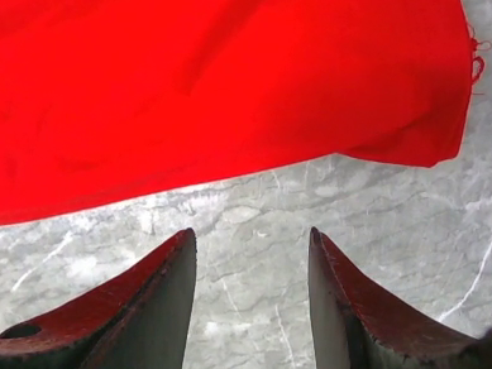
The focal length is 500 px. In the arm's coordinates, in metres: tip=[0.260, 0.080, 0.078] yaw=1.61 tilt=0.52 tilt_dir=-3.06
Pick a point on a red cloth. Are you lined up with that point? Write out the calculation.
Red cloth: at (73, 44)
Where the gripper would land: (260, 171)
Gap right in the picture ≈ -0.074 m
Gap up in the picture ≈ 0.052 m
Picture right, in the arm's axes = (cos(yaw), sin(yaw)) = (cos(1.61), sin(1.61)) = (-0.039, 0.999)
Picture up, in the arm's axes = (-sin(yaw), cos(yaw)) = (-0.999, -0.039)
Move = gap right · picture right + gap up · picture up = -0.074 · (-0.039, 0.999) + 0.052 · (-0.999, -0.039) = (-0.049, -0.076) m
Target = tip + move = (0.260, 0.080) + (-0.049, -0.076) = (0.211, 0.004) m
Length of the move = √((-0.049)² + (-0.076)²) = 0.090 m
Lined up (within 0.02 m)? 0.090 ≥ 0.02, so no
